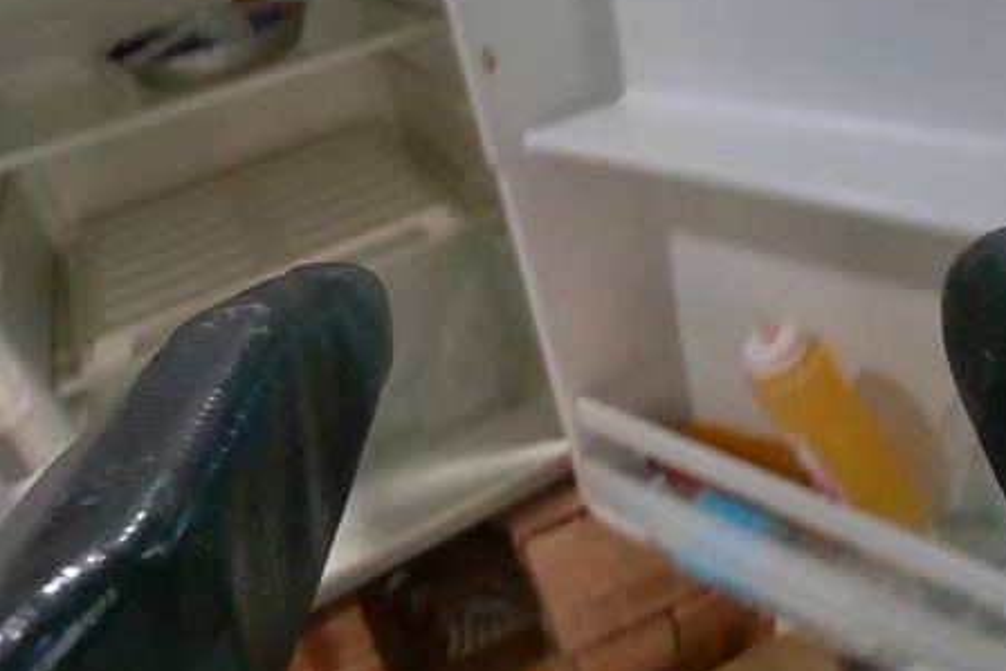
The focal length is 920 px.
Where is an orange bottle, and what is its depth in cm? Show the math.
Position in the image: (831, 423)
Edges: (759, 327), (902, 526)
Size in pixels = sqrt((902 - 759)**2 + (526 - 327)**2) = 245 px
Actual size ~ 15.4 cm
Distance = focal length * actual size / size in pixels = 920 * 15.4 / 245 = 57.8 cm
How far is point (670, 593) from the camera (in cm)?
83.7
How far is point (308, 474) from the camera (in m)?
0.078
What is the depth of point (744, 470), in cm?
60.5
